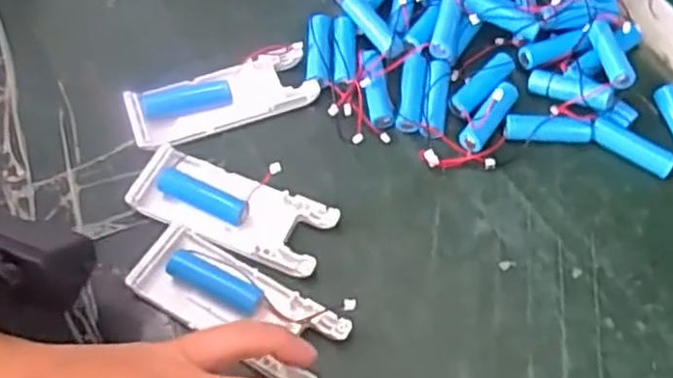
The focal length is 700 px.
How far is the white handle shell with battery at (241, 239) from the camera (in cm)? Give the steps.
Edge pixels: (132, 183), (316, 261)
True size ≈ 10.6 cm
Apparent size = sqrt((316 - 132)^2 + (261 - 183)^2) = 200 px
Distance = focal length * true size / apparent size = 700 * 10.6 / 200 = 37.1 cm
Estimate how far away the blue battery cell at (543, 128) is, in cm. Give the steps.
Edge pixels: (504, 127), (593, 131)
True size ≈ 5.2 cm
Apparent size = sqrt((593 - 504)^2 + (131 - 127)^2) = 89 px
Distance = focal length * true size / apparent size = 700 * 5.2 / 89 = 40.9 cm
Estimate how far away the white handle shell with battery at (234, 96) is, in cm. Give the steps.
Edge pixels: (133, 134), (317, 81)
True size ≈ 11.2 cm
Apparent size = sqrt((317 - 133)^2 + (134 - 81)^2) = 191 px
Distance = focal length * true size / apparent size = 700 * 11.2 / 191 = 41.0 cm
